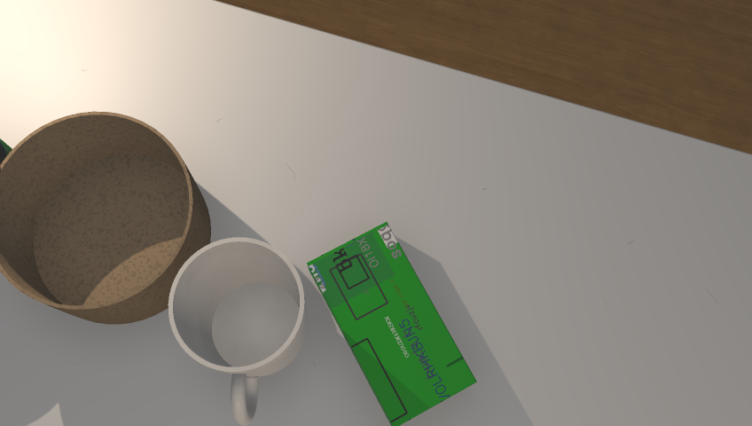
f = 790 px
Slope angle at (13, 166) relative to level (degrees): 90
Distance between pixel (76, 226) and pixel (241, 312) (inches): 6.3
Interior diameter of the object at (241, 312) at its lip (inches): 3.4
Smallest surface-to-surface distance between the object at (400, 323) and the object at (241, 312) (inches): 0.7
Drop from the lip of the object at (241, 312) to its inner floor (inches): 4.6
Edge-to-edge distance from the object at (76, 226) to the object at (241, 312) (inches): 0.8
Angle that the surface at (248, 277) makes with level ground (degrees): 86
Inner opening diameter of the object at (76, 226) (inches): 5.8
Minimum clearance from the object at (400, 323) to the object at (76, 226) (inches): 3.4
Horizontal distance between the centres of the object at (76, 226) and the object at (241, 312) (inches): 5.5
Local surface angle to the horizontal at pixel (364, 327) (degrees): 0
